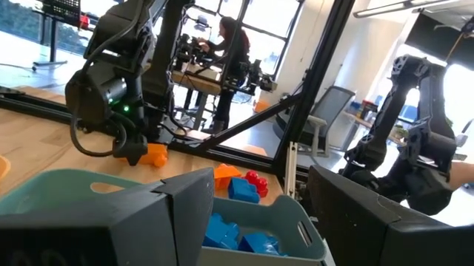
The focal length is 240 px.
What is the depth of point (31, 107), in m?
0.559
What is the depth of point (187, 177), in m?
0.088
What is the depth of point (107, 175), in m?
0.316
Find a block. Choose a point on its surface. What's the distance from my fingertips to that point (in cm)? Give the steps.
Where the fingertips would meet: at (261, 176), depth ≈ 11.0 cm
Block: at (155, 154), depth ≈ 52.3 cm
Ahead = object depth - fingertip depth = 52.3 - 11.0 = 41.3 cm
Right of the fingertips ≈ -19.4 cm
Down from the fingertips ≈ 2.3 cm
Distance = √(ahead² + right² + down²) = √(41.3² + (-19.4)² + 2.3²) = 45.7 cm
